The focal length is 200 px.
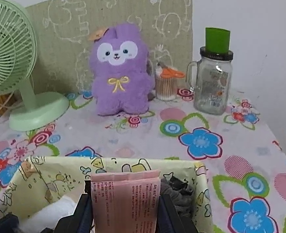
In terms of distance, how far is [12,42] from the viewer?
291 millimetres

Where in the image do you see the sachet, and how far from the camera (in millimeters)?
(123,216), 108 millimeters

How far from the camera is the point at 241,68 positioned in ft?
1.713

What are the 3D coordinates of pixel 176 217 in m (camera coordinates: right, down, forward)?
(0.017, 0.048, 0.089)

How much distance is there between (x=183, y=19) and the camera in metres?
0.465

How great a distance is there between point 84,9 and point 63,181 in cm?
43.1

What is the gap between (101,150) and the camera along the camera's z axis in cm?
35.2

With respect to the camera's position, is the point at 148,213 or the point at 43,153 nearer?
the point at 148,213

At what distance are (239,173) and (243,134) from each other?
0.362ft

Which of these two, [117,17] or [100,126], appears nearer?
[100,126]

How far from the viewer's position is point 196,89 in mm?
437

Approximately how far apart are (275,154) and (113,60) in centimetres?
37.9

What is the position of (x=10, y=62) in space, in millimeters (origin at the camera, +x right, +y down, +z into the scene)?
(-239, -110, 310)

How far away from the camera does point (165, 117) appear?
431mm

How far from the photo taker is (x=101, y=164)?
0.193m

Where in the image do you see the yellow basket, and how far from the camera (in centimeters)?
[48, 173], 20.5 centimeters

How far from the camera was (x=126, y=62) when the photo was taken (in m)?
0.423

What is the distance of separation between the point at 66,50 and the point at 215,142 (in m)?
0.438

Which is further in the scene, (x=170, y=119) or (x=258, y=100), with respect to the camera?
(x=258, y=100)
